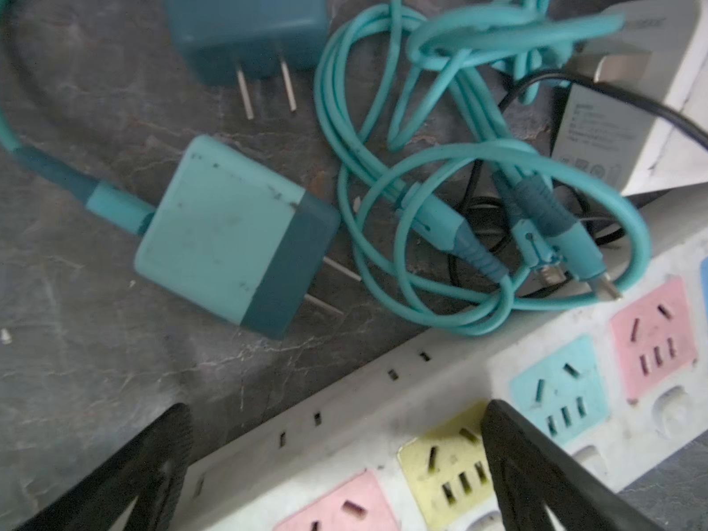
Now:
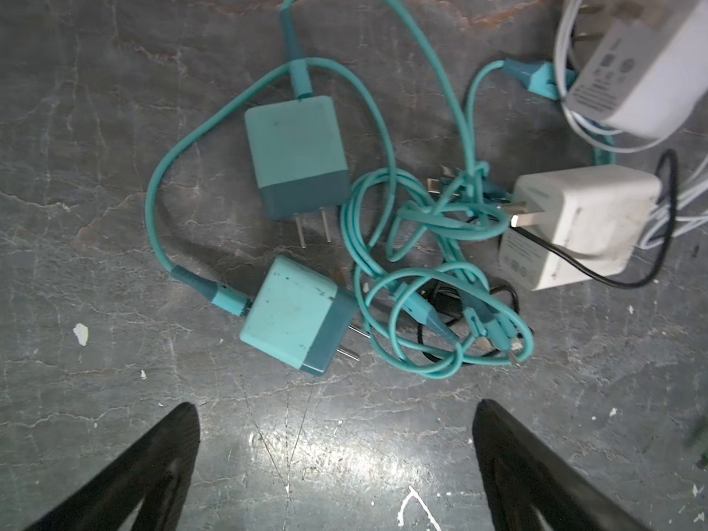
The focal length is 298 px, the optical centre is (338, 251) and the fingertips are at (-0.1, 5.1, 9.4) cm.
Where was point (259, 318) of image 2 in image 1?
[166, 234]
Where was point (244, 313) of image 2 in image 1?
[144, 227]
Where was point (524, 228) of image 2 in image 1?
[612, 84]
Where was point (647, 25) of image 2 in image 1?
out of view
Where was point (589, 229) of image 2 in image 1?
out of view
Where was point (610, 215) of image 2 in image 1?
out of view
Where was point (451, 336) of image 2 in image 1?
[494, 265]
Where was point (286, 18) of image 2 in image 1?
out of view
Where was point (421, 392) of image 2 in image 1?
[448, 360]
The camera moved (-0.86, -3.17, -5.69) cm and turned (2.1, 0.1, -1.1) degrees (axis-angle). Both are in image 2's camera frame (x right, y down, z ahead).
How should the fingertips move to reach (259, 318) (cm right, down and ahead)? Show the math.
Match in image 1: (166, 234)
Lens distortion: small
With the camera's turn undone = (166, 234) rotated by (-2.1, -0.1, 1.1) degrees = (166, 242)
Shift in x = 166 - 259 = -93 px
Pixels from centre = 166 - 338 = -172 px
Depth = (focal length * move right - pixels from centre * move ahead) / shift = (298 * (-0.86) - (-172) * (-5.69)) / (-93) = (-256.28 - 978.68) / (-93) = -1234.96 / (-93) = 13.3 cm
Right of the camera ~ -3.5 cm
Down from the camera ~ 2.8 cm
Offset = (right, down, depth) - fingertips = (-3.5, 2.8, 13.3) - (-0.1, 5.1, 9.4) = (-3.4, -2.3, 3.9) cm
Between the fingers? no
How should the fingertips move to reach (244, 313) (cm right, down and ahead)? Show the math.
Match in image 1: (144, 227)
Lens distortion: small
With the camera's turn undone = (144, 227) rotated by (-2.1, -0.1, 1.1) degrees = (144, 234)
Shift in x = 144 - 244 = -100 px
Pixels from centre = 144 - 338 = -194 px
Depth = (focal length * move right - pixels from centre * move ahead) / shift = (298 * (-0.86) - (-194) * (-5.69)) / (-100) = (-256.28 - 1103.86) / (-100) = -1360.14 / (-100) = 13.6 cm
Right of the camera ~ -4.3 cm
Down from the camera ~ 2.6 cm
Offset = (right, down, depth) - fingertips = (-4.3, 2.6, 13.6) - (-0.1, 5.1, 9.4) = (-4.2, -2.5, 4.2) cm
Between the fingers? no
